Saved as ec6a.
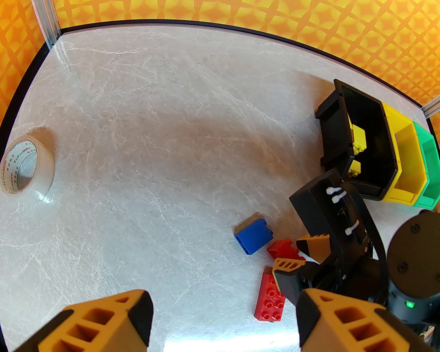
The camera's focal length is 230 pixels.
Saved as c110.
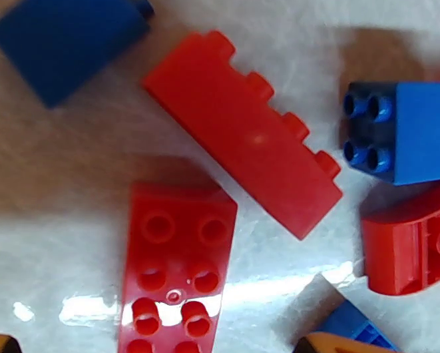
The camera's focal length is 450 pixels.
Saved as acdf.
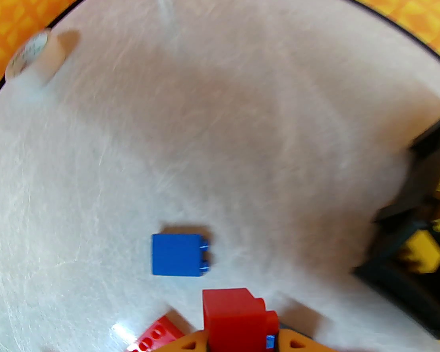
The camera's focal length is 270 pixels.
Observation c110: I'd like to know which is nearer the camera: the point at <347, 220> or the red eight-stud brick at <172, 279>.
red eight-stud brick at <172, 279>
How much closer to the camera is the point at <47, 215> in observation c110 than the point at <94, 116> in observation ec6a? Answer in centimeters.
16
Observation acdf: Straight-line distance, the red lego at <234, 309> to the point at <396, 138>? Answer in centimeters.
23
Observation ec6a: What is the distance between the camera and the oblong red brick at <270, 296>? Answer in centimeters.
26
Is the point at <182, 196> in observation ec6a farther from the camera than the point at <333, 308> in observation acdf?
yes
